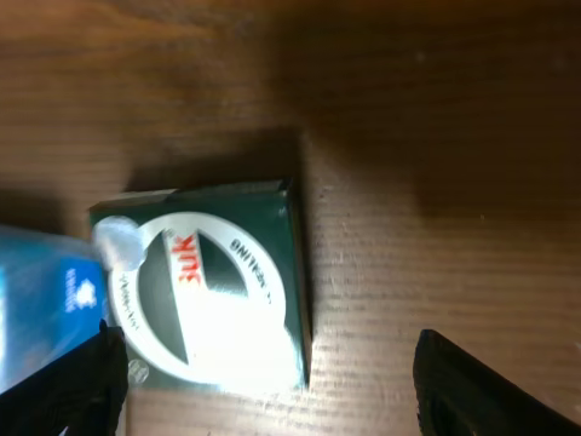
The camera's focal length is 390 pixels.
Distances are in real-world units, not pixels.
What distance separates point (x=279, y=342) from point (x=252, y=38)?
93 millimeters
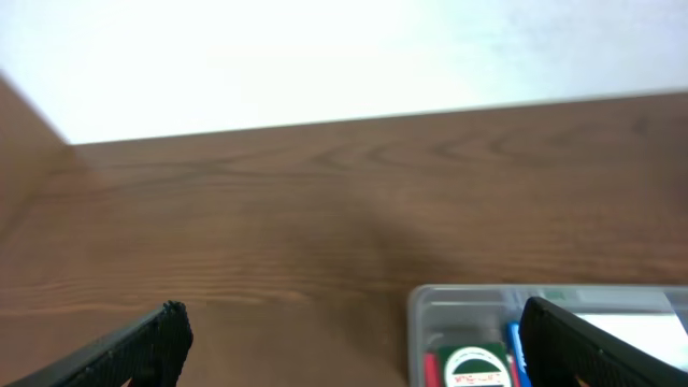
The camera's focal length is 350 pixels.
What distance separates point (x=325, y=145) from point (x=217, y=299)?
305 millimeters
